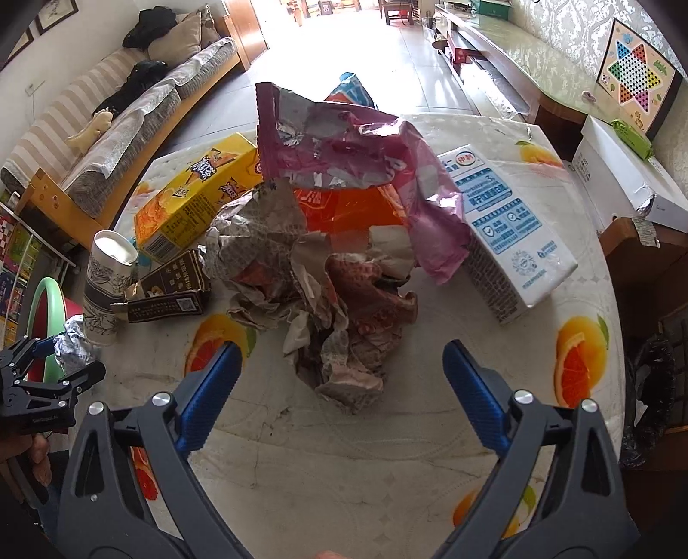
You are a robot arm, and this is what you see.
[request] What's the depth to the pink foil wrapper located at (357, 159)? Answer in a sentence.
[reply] The distance between the lens and the pink foil wrapper located at (357, 159) is 129 mm.
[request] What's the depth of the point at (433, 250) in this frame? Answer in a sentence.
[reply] The distance between the lens and the point at (433, 250) is 104 mm.
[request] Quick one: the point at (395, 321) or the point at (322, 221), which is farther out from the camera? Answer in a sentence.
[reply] Of the pair the point at (322, 221) and the point at (395, 321), the one farther out is the point at (322, 221).
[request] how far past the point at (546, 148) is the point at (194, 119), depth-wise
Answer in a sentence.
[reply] The offset in depth of the point at (194, 119) relative to the point at (546, 148) is 1150 mm.
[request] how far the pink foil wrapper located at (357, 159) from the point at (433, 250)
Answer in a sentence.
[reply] The real-world distance between the pink foil wrapper located at (357, 159) and the point at (433, 250) is approximately 62 mm.
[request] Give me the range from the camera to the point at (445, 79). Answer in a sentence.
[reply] The distance between the lens and the point at (445, 79) is 1091 mm.
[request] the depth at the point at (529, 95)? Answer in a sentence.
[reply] From the look of it, the point at (529, 95) is 406 mm from the camera.
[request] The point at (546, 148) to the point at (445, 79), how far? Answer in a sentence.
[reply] Going straight from the point at (546, 148) to the point at (445, 79) covers 1332 mm.
